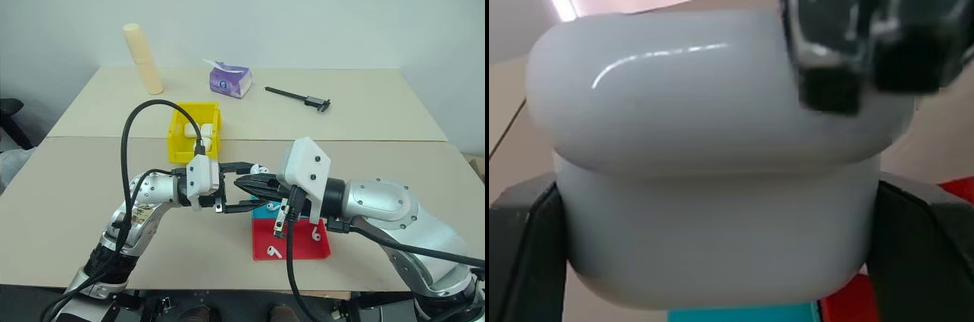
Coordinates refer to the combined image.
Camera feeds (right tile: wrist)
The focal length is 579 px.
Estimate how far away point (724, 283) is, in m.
0.089
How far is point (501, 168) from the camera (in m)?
0.461
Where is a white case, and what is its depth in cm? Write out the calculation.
Pixel: (710, 174)
Edges: (554, 166), (882, 151)
Apparent size = √((882 − 554)² + (166 − 151)²) = 328 px
Actual size ≈ 4.6 cm
Depth = focal length × actual size ÷ apparent size = 579 × 4.6 ÷ 328 = 8.1 cm
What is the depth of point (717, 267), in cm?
8.8
